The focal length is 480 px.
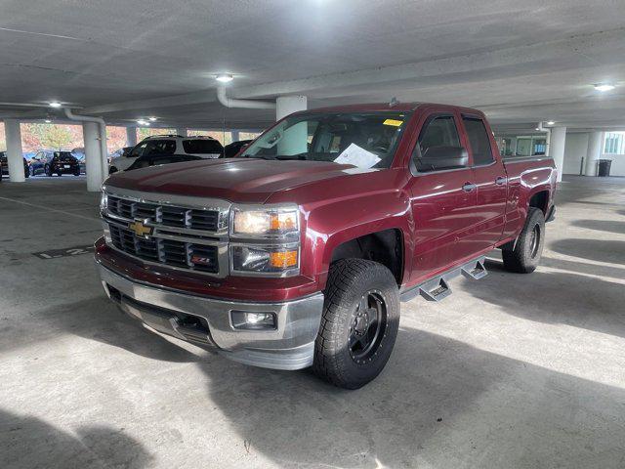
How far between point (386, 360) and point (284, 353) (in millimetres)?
919

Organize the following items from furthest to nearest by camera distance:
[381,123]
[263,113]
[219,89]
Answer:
[263,113] → [219,89] → [381,123]

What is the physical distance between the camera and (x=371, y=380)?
3178 mm

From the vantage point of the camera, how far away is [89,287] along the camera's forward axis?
5.30m

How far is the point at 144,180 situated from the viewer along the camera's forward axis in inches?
122

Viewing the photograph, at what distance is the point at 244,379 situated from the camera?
10.6 ft

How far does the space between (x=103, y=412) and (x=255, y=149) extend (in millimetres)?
2418

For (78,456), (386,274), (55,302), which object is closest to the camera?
(78,456)

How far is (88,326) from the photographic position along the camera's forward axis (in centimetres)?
414

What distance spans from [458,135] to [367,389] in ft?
7.63

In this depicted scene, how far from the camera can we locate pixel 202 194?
2.69m

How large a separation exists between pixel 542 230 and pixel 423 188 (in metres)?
3.19

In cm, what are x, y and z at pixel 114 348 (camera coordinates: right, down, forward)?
(-154, 88, 372)

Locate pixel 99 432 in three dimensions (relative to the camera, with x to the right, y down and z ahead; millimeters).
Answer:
(-1175, 1089, 2631)

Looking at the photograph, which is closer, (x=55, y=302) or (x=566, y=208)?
(x=55, y=302)

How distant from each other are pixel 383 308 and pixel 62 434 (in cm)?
204

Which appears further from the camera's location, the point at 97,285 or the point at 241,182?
the point at 97,285

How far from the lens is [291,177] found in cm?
286

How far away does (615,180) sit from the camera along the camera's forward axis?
88.8 ft

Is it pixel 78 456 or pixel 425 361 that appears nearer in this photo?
pixel 78 456

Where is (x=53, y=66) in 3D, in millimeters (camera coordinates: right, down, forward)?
(-5035, -3252, 9281)

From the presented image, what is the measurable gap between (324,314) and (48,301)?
3.39m

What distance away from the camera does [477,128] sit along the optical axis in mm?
4559
